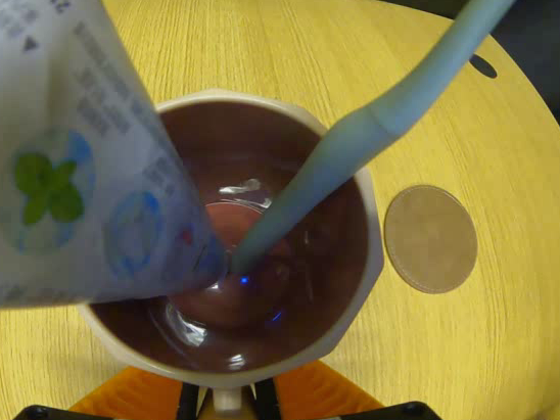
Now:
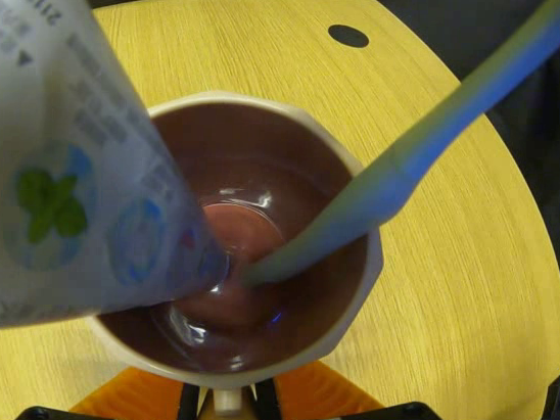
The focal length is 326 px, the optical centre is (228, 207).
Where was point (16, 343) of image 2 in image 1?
hidden
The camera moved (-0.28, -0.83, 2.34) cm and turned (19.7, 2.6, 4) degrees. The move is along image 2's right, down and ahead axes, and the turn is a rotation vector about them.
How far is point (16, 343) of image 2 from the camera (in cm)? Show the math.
Same point in image 1: hidden, so can't triangulate
Estimated depth ≈ 18.6 cm
